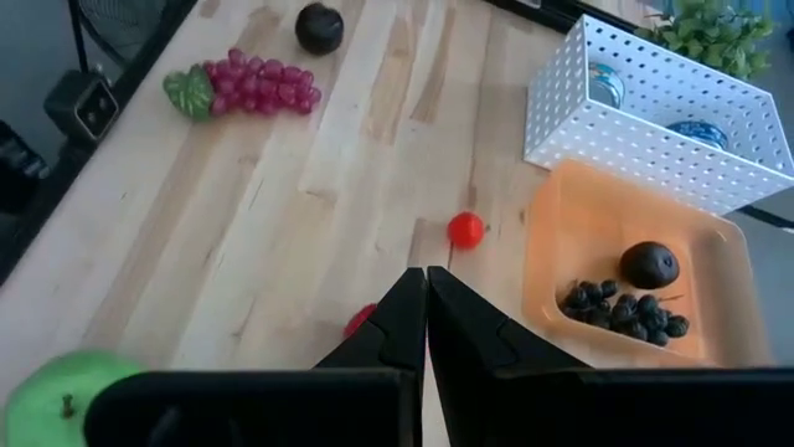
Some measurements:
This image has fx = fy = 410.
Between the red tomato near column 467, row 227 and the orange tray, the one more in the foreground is the red tomato.
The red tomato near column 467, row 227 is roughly 0.04 m across.
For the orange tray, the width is 0.26 m.
